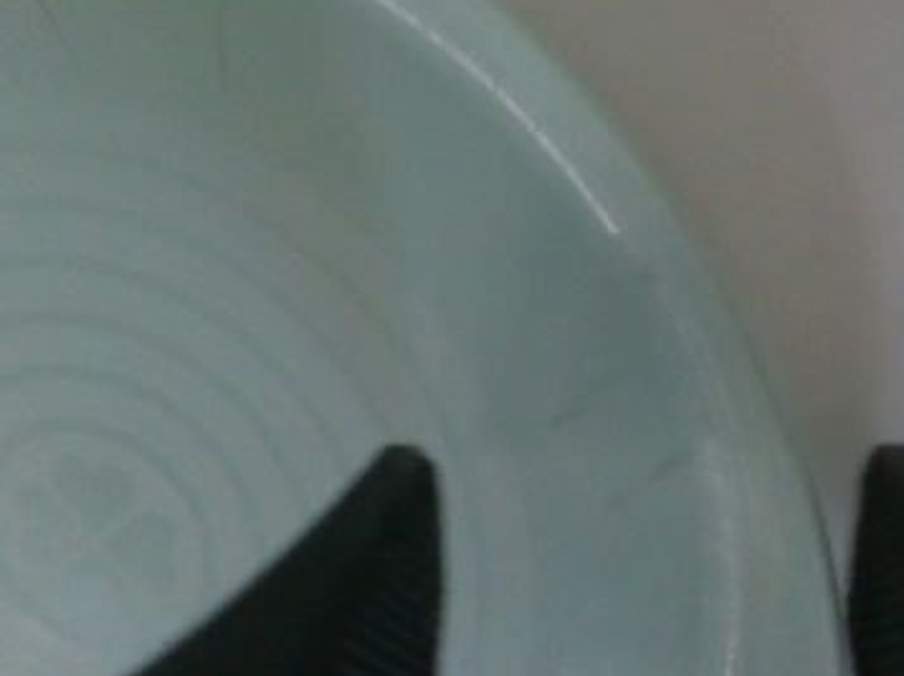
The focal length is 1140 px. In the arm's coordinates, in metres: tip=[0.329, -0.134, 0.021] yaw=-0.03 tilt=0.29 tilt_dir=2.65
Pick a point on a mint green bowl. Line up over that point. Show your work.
Mint green bowl: pixel (158, 325)
Where the gripper would land: (704, 409)
Gap right in the picture ≈ -0.074 m
Gap up in the picture ≈ 0.007 m
Picture right, in the arm's axes = (cos(yaw), sin(yaw)) = (cos(-0.03), sin(-0.03)) = (1.000, -0.030)
Picture up, in the arm's axes = (-sin(yaw), cos(yaw)) = (0.030, 1.000)
Move = gap right × picture right + gap up × picture up = -0.074 × (1.000, -0.030) + 0.007 × (0.030, 1.000) = (-0.074, 0.009) m
Target = tip + move = (0.329, -0.134) + (-0.074, 0.009) = (0.255, -0.125) m
Length of the move = √((-0.074)² + 0.009²) = 0.075 m
Lined up before moving (within 0.02 m)? 0.075 ≥ 0.02, so no
